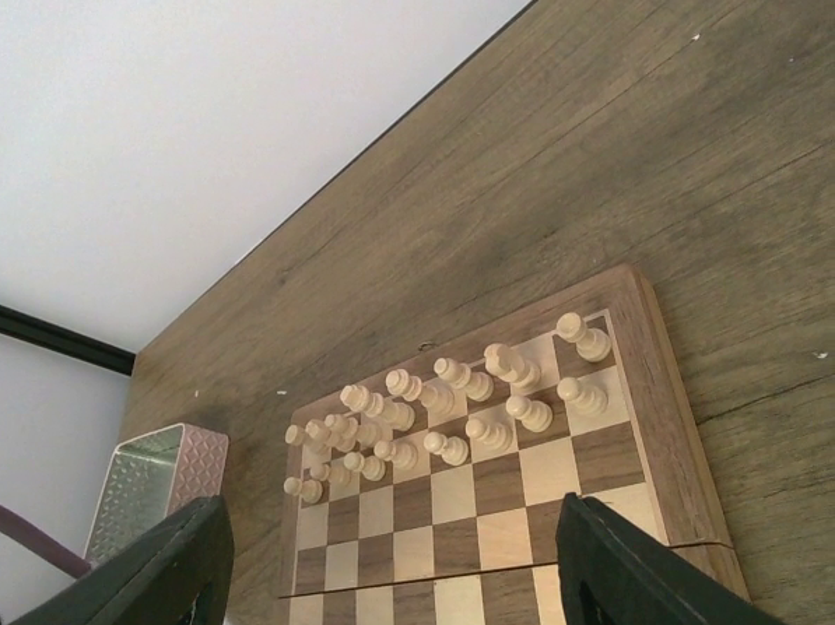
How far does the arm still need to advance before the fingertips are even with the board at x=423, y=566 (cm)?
15.2cm

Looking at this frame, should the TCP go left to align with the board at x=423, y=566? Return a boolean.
false

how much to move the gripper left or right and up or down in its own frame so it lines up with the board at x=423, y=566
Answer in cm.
right 1.8cm, down 17.7cm

